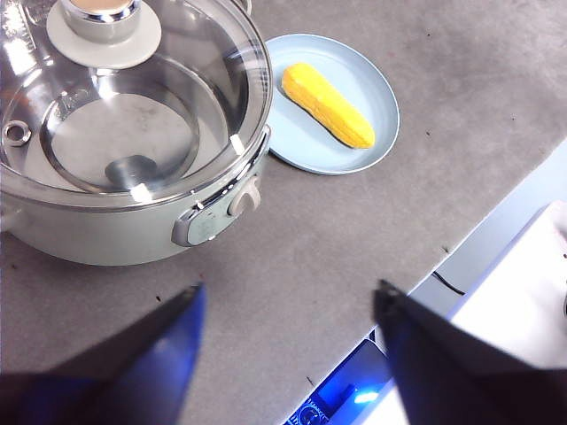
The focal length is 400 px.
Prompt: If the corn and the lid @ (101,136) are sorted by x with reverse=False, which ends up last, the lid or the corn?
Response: The corn.

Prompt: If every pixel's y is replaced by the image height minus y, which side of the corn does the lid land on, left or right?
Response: Left.

